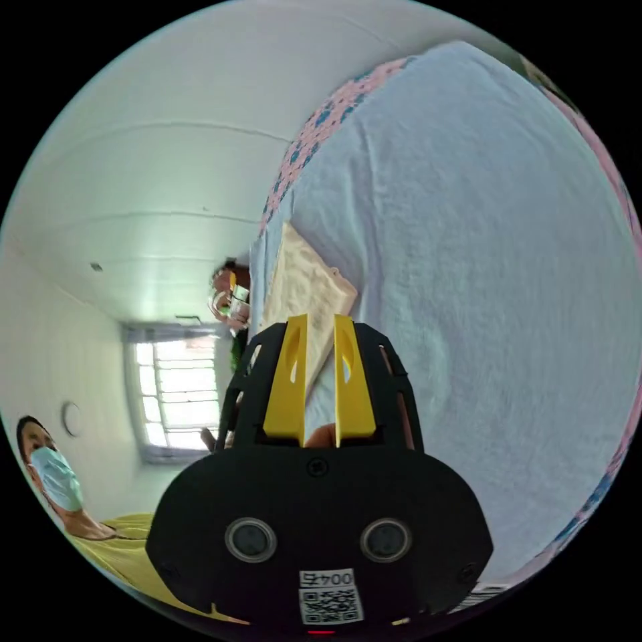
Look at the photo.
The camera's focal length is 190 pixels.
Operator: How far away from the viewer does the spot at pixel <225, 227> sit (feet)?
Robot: 2.9 feet
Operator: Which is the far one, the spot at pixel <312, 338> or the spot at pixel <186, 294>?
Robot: The spot at pixel <186, 294>
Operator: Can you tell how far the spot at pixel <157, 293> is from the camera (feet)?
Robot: 4.8 feet
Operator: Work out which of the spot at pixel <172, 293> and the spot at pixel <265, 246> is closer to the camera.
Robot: The spot at pixel <265, 246>
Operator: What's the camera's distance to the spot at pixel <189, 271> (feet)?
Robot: 4.1 feet
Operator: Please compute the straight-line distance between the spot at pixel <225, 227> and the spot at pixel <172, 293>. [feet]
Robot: 4.0 feet
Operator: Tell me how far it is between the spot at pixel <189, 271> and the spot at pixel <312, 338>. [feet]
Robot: 4.9 feet
